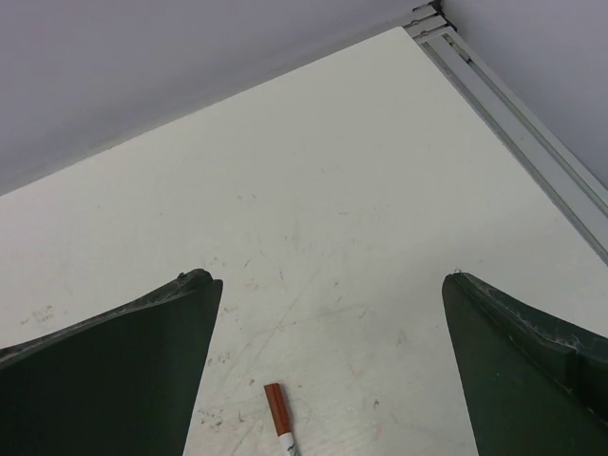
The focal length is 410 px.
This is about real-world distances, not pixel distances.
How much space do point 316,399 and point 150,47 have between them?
1.507 feet

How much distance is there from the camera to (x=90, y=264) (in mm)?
470

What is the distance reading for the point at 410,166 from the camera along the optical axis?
424 millimetres

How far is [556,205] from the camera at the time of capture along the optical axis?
358 millimetres

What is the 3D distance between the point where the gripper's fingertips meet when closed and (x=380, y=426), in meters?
0.213

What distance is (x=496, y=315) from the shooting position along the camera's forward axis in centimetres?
9.6

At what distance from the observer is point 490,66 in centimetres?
50.5

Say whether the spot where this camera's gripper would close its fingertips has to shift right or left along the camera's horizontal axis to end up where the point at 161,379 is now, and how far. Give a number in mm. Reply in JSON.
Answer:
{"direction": "left", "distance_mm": 44}

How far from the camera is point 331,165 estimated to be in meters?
0.453

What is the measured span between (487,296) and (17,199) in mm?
621

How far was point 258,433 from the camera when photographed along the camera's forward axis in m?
0.330

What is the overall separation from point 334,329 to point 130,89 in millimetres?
431

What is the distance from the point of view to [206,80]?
1.938 feet

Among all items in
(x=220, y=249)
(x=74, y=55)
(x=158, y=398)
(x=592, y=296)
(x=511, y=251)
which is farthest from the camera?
(x=74, y=55)

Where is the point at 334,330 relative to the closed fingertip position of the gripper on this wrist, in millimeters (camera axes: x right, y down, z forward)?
(18, 71, 208)

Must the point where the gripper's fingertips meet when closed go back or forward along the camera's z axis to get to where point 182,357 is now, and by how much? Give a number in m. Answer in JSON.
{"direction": "back", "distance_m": 0.033}

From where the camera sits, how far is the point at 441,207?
390 mm

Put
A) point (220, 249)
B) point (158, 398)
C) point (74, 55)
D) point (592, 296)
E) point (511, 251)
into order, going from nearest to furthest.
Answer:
point (158, 398), point (592, 296), point (511, 251), point (220, 249), point (74, 55)

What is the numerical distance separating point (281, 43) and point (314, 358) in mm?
434

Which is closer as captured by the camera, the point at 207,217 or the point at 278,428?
the point at 278,428

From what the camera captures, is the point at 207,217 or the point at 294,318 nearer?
the point at 294,318

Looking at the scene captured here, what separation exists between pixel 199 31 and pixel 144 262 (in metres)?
0.297

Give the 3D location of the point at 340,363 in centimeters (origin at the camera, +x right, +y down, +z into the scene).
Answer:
(3.1, 11.2, 34.1)

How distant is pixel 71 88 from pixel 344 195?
38.2 cm

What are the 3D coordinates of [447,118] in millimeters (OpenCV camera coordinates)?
(160, -122, 445)

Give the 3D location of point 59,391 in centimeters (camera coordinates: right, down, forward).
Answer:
(-3.8, 2.5, 6.6)
